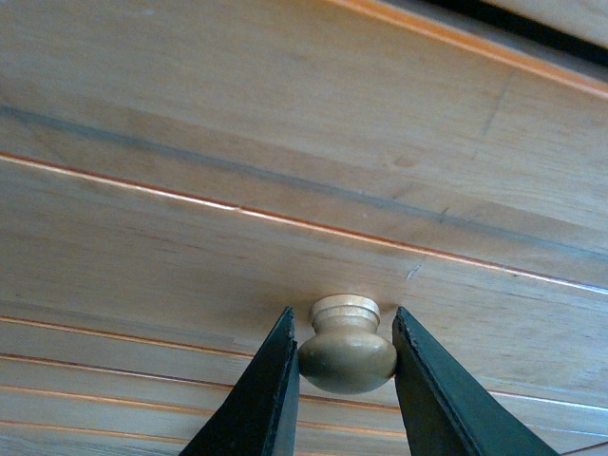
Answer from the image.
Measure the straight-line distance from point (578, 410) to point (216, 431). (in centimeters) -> 16.9 cm
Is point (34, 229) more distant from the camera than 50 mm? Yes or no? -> yes
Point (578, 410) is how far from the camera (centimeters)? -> 15.9 cm
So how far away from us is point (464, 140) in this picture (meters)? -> 0.061 m
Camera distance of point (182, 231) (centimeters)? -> 7.8 cm
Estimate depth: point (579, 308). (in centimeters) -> 9.7 cm
